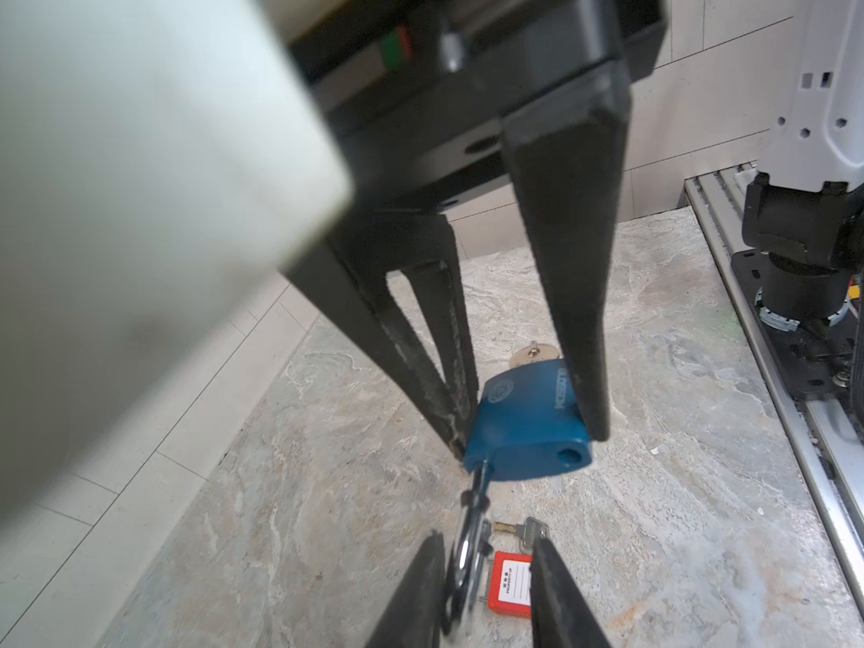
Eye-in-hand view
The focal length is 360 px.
Determine the lateral and vertical displacement of the end effector required to align it with the held blue padlock seen at (521, 427) in the gripper's own frame. Roughly is fine. Use a full sentence. Answer: Relative to where the gripper currently aims, the held blue padlock seen at (521, 427) lies 1 cm right and 2 cm up.
Please report the distance between the lens and the held blue padlock seen at (521, 427). Roughly is fine. Use a full sentence. Answer: The held blue padlock seen at (521, 427) sits 11 cm from the camera.
